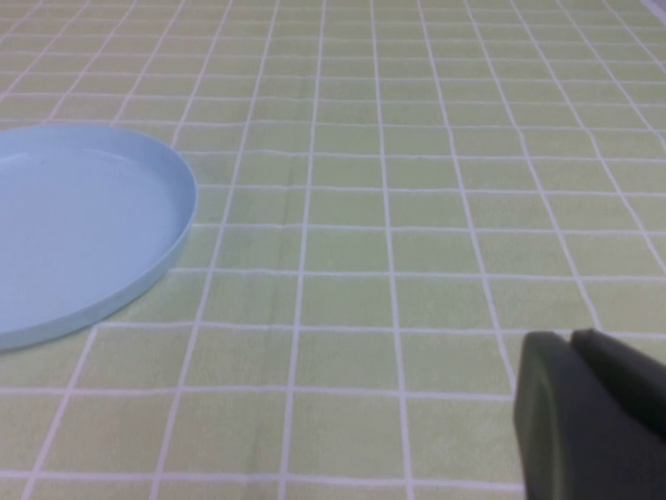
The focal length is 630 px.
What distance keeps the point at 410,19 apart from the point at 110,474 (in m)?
0.55

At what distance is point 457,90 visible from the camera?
0.53 m

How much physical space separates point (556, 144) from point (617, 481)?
16.79 inches

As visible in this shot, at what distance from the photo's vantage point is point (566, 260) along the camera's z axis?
35.9 centimetres

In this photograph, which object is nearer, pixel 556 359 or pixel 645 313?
pixel 556 359

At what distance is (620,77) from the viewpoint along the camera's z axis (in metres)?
0.55

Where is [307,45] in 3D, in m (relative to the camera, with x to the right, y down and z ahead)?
(-0.022, -0.208, 0.603)

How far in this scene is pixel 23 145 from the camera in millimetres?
432

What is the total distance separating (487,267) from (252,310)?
0.13 m

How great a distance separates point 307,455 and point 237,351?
0.218 ft

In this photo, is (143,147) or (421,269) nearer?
(421,269)

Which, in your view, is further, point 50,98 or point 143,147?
point 50,98

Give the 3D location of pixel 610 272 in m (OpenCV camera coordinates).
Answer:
(0.154, 0.005, 0.351)

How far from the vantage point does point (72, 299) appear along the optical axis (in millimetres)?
330

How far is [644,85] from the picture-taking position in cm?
53.3

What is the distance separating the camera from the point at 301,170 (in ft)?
1.41

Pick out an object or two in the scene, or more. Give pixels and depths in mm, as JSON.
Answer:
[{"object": "blue plate", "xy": [83, 229], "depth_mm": 375}]

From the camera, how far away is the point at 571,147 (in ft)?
1.49
